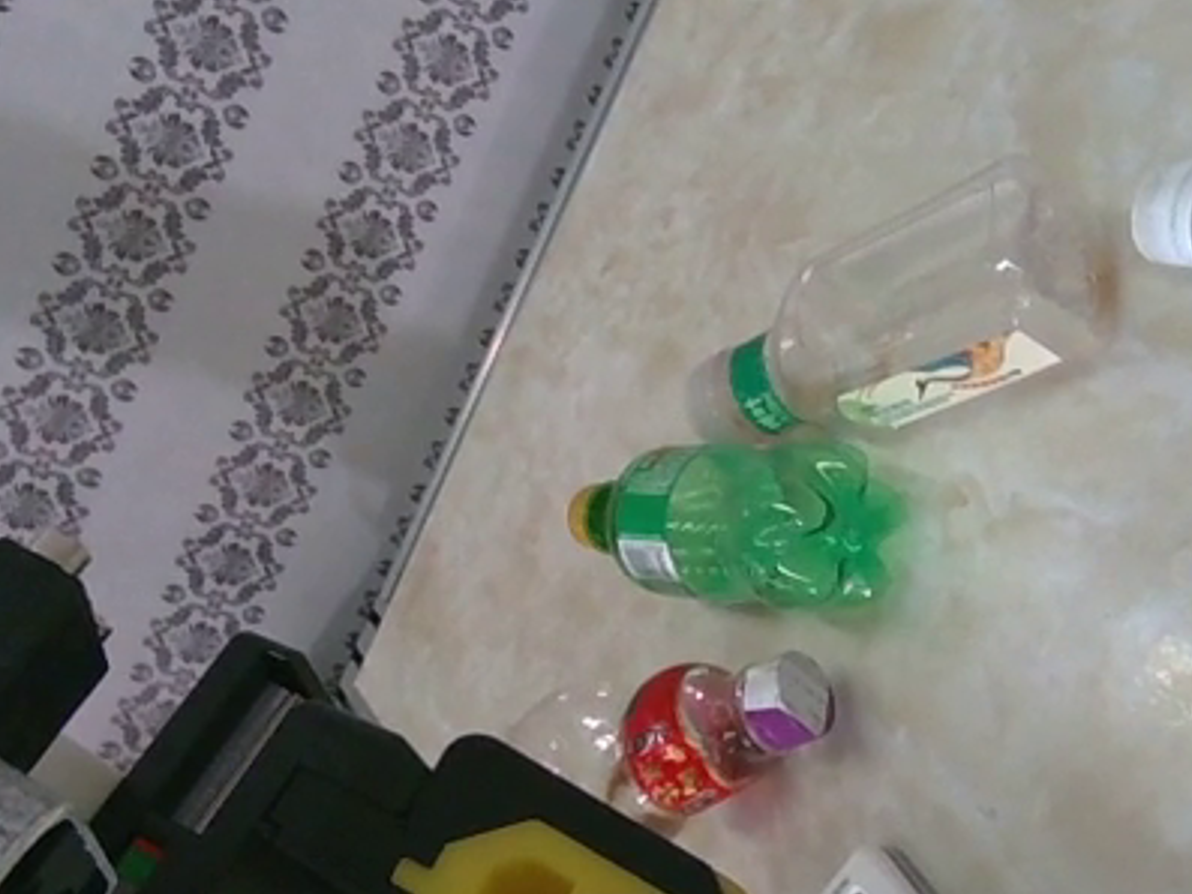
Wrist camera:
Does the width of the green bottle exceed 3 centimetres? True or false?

true

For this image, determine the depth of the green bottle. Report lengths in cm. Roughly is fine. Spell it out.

forty-one centimetres

